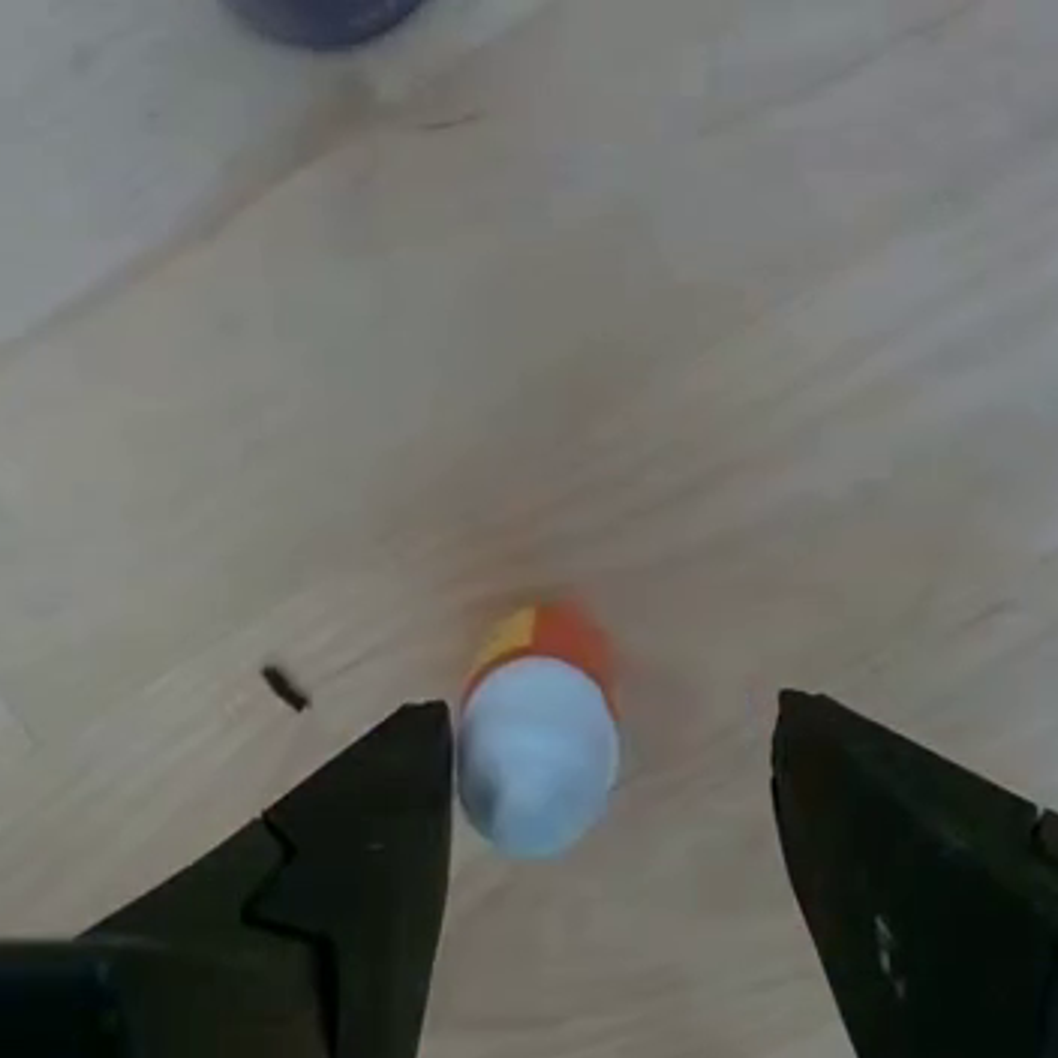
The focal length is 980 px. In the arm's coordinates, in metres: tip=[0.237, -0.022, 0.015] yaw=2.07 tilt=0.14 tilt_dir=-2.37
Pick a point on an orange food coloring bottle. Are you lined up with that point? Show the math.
Orange food coloring bottle: at (542, 737)
Where the gripper would land: (602, 720)
Error right in the image ≈ -0.006 m
Error up in the image ≈ 0.001 m
Image right, in the arm's axes = (cos(yaw), sin(yaw)) = (cos(2.07), sin(2.07)) = (-0.479, 0.878)
Image up, in the arm's axes = (-sin(yaw), cos(yaw)) = (-0.878, -0.479)
Move = error right × image right + error up × image up = -0.006 × (-0.479, 0.878) + 0.001 × (-0.878, -0.479) = (0.002, -0.006) m
Target = tip + move = (0.237, -0.022) + (0.002, -0.006) = (0.239, -0.028) m
Distance to move = √(0.002² + (-0.006)²) = 0.006 m
Lined up (within 0.02 m)? 0.006 < 0.02, so yes
